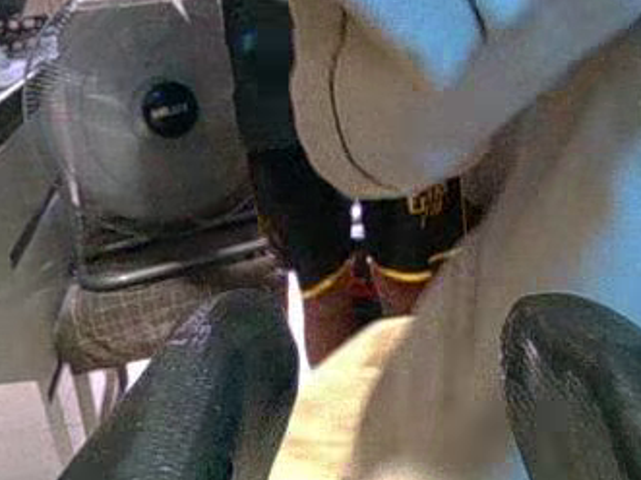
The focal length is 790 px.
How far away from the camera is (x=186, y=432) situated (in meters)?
0.065

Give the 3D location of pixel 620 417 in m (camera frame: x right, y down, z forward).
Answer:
(0.026, 0.016, 0.068)

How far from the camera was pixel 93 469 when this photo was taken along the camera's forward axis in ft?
0.210

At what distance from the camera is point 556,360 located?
82mm

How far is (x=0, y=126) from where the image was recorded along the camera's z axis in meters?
1.067

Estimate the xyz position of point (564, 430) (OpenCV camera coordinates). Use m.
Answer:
(0.025, 0.020, 0.080)

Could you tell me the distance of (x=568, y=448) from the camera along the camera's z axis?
0.262 ft

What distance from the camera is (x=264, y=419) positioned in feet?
0.277

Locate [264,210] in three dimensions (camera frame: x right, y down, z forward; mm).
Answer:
(-77, -38, 1067)

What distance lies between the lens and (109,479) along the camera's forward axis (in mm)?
62

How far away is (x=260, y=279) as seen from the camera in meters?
1.252

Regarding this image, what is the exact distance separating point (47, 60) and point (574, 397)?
4.164ft

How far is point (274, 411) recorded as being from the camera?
0.091 m
